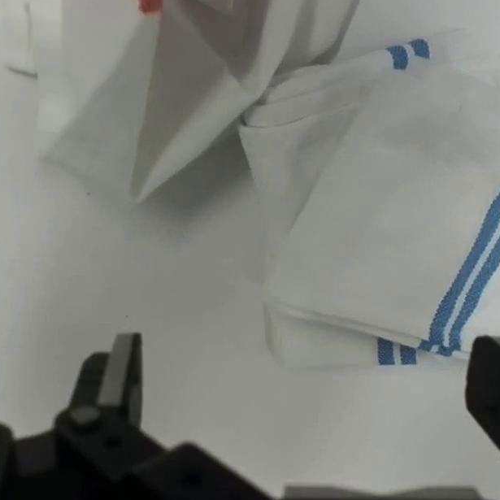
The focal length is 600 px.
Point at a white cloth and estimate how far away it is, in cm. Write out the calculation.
Pixel: (379, 282)
Endpoints: (397, 46), (440, 354)
Span in pixels = √((440 − 397)² + (354 − 46)²) = 311 px
True span ≈ 19.3 cm
Depth = focal length × true span / span in pixels = 600 × 19.3 / 311 = 37.2 cm
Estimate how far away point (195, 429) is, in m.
0.48
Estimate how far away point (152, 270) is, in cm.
42.1
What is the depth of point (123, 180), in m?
0.32
